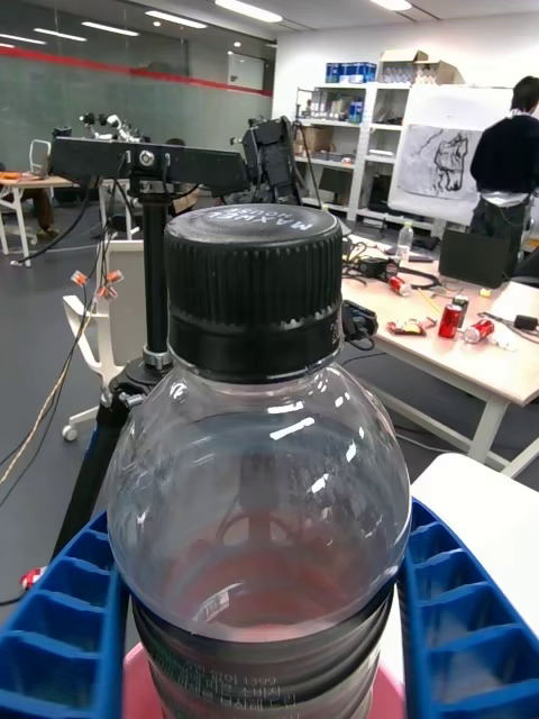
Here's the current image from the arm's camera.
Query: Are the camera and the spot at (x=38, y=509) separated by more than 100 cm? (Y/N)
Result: Y
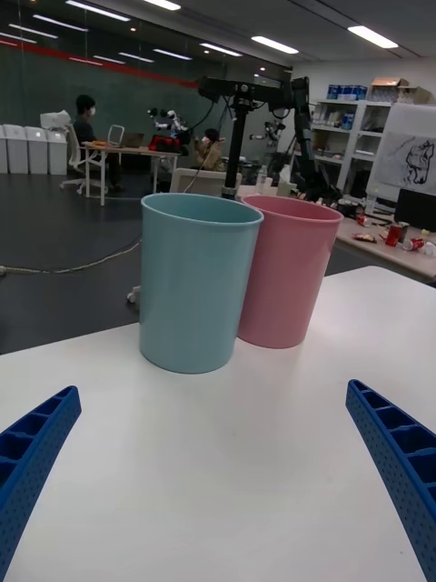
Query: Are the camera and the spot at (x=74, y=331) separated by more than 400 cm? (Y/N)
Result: N
